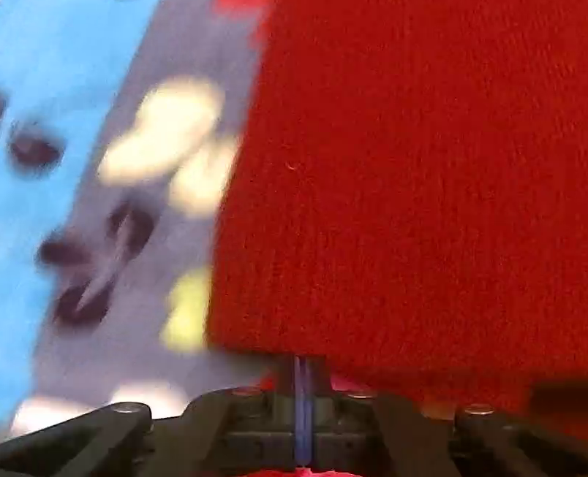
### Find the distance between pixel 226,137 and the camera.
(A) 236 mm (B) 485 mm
(A) 236 mm

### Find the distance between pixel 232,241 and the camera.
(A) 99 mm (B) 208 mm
(B) 208 mm

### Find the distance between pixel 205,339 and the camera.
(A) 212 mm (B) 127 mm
(A) 212 mm

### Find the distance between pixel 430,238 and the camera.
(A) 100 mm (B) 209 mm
(B) 209 mm

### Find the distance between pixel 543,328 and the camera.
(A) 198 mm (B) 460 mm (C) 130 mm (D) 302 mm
(A) 198 mm

